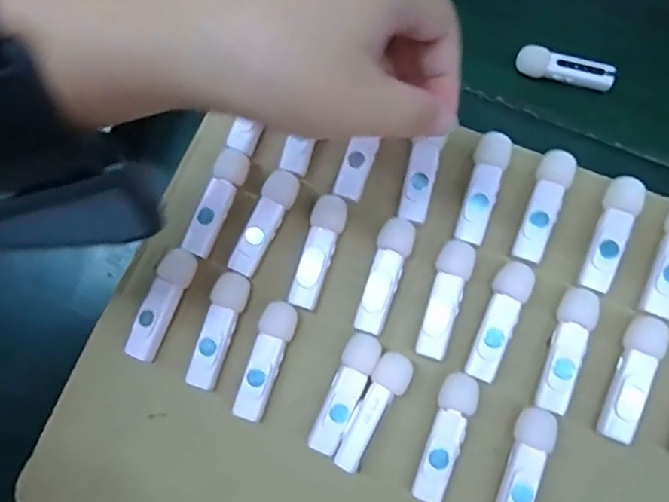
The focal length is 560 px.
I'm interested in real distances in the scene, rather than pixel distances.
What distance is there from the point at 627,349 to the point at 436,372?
97 millimetres

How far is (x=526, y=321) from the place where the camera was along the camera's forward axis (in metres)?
0.305

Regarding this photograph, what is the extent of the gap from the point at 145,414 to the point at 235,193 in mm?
136

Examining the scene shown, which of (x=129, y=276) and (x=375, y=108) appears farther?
(x=129, y=276)

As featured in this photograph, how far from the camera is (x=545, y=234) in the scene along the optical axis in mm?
300

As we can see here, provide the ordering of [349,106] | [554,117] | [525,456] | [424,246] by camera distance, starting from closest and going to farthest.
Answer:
1. [349,106]
2. [525,456]
3. [424,246]
4. [554,117]

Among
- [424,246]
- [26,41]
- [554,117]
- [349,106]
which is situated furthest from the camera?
[554,117]

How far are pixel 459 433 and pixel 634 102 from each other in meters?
0.287

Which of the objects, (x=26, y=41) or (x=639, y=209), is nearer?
(x=26, y=41)

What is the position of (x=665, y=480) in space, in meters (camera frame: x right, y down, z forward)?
(0.164, 0.113, 0.276)

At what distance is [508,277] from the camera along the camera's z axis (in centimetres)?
30.0

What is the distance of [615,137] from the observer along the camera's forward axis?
1.264 feet

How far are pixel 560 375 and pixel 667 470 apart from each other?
0.067 m

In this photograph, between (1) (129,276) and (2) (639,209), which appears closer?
(2) (639,209)

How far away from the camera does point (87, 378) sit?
1.046 feet

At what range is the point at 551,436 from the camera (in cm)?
27.8

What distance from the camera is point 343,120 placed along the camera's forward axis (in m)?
0.205

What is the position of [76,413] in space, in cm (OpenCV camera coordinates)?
(-14.5, 9.1, 31.5)

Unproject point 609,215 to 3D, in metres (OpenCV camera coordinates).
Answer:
(0.147, -0.019, 0.299)

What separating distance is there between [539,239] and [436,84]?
112mm

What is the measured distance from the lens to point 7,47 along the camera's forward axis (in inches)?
6.36

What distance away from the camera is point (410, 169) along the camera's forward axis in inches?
12.47

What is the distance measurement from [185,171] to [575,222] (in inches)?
9.11
